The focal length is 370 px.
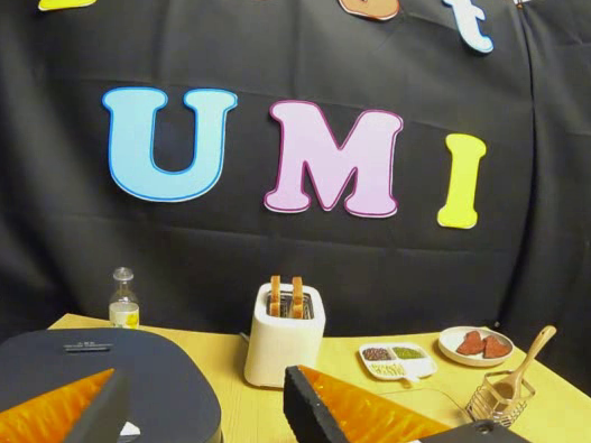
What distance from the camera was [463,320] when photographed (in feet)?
3.079

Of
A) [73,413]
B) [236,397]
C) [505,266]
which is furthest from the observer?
[505,266]

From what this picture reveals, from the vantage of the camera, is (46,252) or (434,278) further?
(434,278)

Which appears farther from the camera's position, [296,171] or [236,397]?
[296,171]

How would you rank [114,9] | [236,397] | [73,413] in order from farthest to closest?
[114,9] → [236,397] → [73,413]

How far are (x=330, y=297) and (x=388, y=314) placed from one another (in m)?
0.179

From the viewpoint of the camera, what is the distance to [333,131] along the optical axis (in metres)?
0.873

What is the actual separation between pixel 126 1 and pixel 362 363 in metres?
1.169

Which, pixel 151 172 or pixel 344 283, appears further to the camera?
pixel 344 283

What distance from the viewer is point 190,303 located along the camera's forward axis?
2.749 ft

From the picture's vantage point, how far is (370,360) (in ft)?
2.296

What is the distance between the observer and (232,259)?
33.57 inches

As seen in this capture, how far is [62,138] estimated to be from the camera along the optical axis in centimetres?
74.7

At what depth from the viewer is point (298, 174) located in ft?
2.846

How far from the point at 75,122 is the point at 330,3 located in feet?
2.523

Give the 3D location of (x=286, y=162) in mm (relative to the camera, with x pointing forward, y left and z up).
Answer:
(860, 19, 163)

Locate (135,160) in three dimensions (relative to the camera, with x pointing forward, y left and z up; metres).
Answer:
(0.791, 0.382, 0.168)

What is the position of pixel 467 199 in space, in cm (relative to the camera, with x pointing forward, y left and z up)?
(90.3, -47.5, 6.4)

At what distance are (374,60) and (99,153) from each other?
0.753 metres

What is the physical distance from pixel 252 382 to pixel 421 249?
1.875 ft

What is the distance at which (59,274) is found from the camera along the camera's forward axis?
765mm

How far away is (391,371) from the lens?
0.655 metres

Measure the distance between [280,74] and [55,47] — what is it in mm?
623
